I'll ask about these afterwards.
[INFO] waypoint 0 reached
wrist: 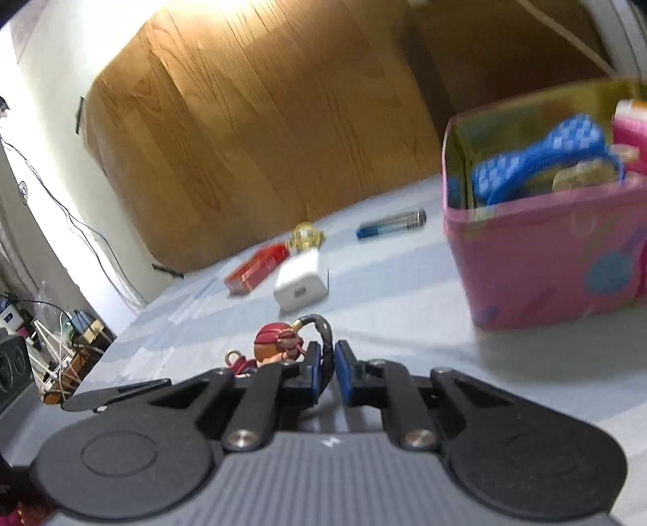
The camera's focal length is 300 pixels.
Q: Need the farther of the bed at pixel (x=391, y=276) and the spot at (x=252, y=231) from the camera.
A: Looks like the spot at (x=252, y=231).
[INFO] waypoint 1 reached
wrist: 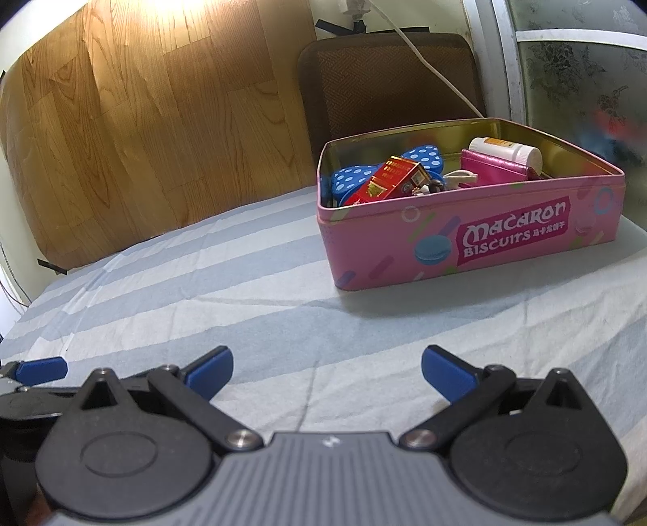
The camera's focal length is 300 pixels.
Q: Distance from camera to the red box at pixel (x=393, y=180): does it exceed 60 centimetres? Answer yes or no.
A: No.
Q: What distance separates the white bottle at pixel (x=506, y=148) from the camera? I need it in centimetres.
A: 32.1 centimetres or so.
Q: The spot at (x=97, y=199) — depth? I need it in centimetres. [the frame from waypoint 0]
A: It's roughly 64.5 centimetres from the lens.
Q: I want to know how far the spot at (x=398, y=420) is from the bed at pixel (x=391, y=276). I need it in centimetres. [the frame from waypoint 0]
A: Around 19.2 centimetres.
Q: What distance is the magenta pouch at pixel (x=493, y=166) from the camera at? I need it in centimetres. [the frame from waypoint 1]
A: The depth is 28.1 centimetres.
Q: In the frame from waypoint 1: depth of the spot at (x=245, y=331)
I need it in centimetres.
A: 23.2 centimetres from the camera.
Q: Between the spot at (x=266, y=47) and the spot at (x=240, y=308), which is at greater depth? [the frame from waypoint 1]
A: The more distant is the spot at (x=266, y=47).
